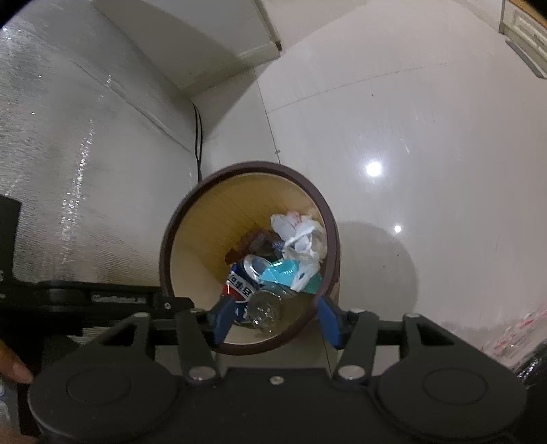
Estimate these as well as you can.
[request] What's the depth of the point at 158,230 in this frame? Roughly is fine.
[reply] 49 centimeters
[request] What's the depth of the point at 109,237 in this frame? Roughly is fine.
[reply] 36 centimeters
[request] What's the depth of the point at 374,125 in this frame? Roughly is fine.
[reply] 58 centimeters
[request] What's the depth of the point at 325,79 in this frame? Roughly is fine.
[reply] 68 centimeters
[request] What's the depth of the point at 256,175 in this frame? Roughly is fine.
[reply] 34 centimeters
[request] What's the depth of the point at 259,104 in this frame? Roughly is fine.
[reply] 74 centimeters
